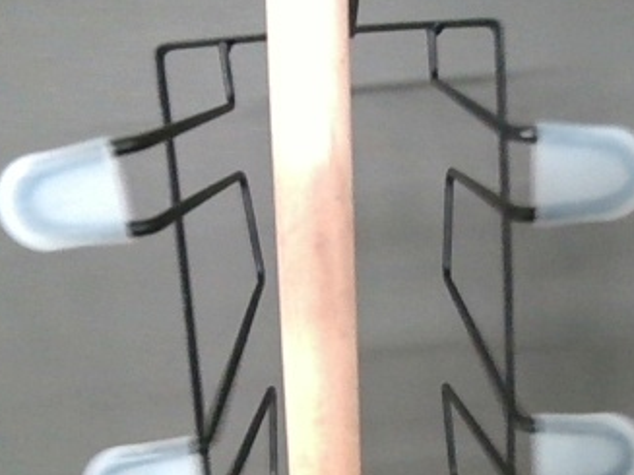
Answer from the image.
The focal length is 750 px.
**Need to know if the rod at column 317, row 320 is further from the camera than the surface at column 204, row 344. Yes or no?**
no

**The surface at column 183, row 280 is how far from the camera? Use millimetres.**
434 millimetres

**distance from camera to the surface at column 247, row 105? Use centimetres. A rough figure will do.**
42 centimetres

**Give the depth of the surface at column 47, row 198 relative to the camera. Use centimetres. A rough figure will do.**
15 centimetres

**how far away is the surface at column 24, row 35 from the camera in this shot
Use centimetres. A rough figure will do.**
42 centimetres

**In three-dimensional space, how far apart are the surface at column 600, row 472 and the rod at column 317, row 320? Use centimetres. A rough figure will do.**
7 centimetres

